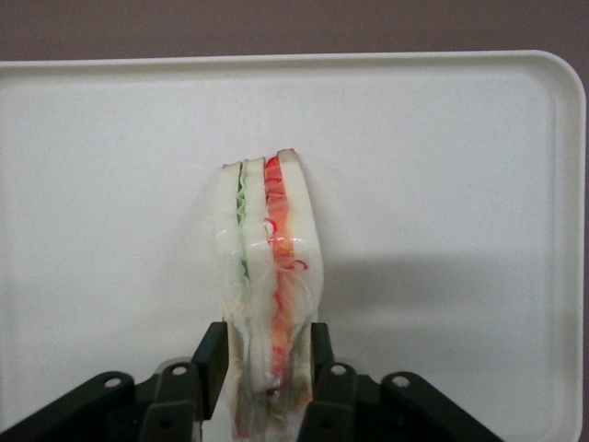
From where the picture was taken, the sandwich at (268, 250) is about 6.4 inches away.
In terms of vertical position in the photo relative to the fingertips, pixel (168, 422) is further down.
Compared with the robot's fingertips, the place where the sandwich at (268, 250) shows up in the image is higher.
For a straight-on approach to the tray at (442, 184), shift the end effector 4.1 inches right and 2.6 inches up.
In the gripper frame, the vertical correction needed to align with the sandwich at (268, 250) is 1.6 inches up.
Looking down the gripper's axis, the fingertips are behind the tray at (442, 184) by 3.0 inches.
